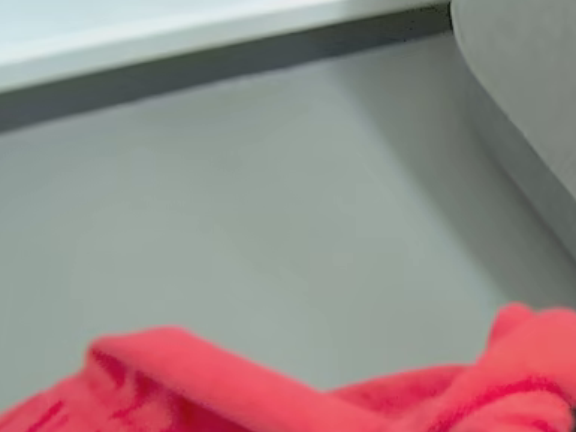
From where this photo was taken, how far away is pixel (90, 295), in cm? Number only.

55.3

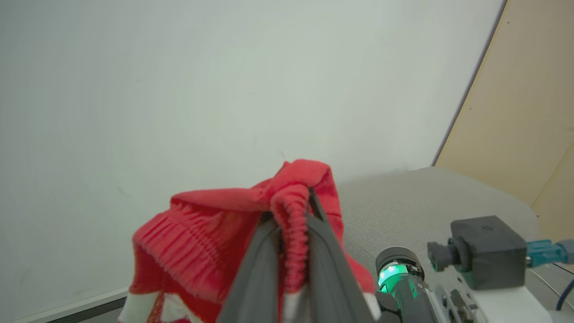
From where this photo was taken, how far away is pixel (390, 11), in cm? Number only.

71.7

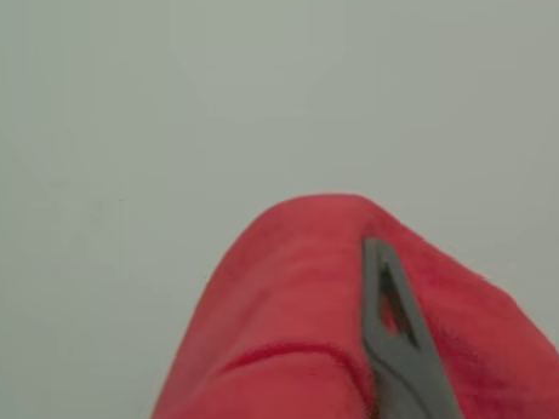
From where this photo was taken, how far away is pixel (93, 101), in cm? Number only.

42.0

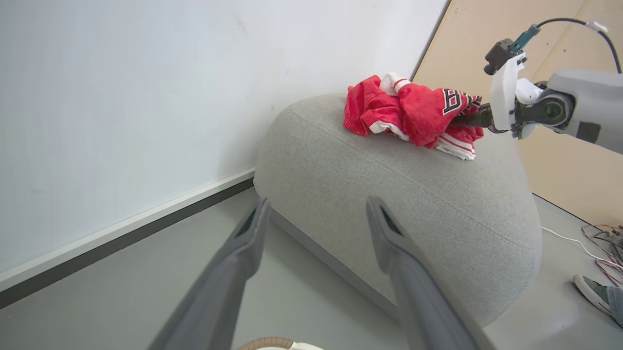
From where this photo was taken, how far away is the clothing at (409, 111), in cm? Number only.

38.0

